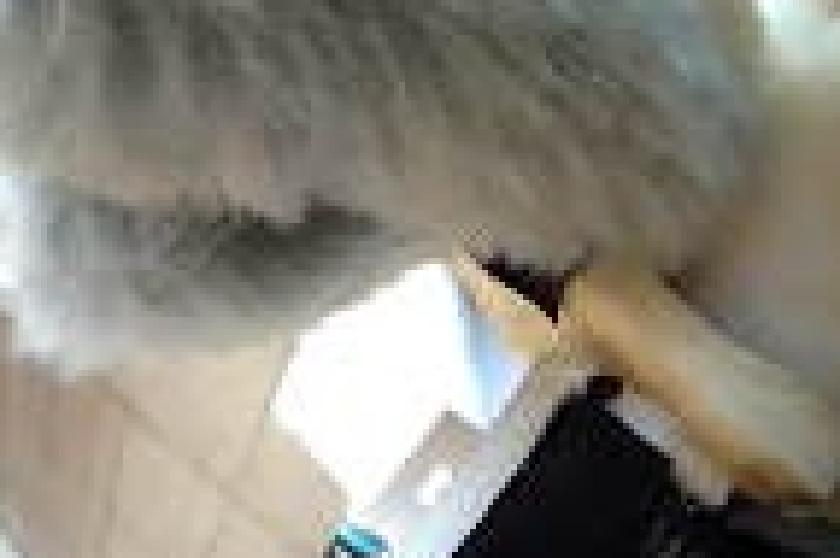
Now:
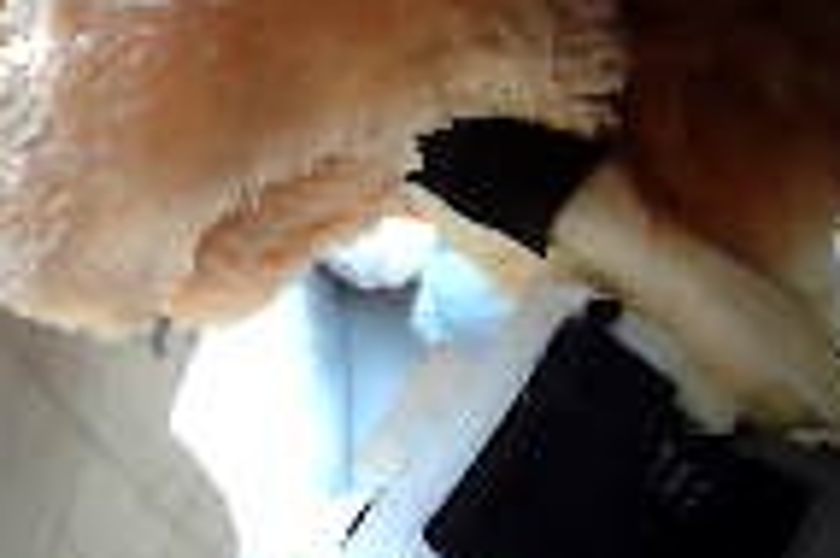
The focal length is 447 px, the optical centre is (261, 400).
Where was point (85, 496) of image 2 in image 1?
[132, 471]
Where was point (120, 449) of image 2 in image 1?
[167, 423]
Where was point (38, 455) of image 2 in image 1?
[79, 434]
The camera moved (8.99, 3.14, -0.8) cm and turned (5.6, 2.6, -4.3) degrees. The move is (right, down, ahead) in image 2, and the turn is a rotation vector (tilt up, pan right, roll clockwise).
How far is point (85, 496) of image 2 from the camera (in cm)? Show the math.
Match in image 1: (132, 471)
Lens distortion: too large to triangulate
Depth ≈ 193.6 cm
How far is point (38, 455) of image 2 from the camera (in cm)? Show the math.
Match in image 1: (79, 434)
Lens distortion: too large to triangulate
Depth ≈ 214.1 cm
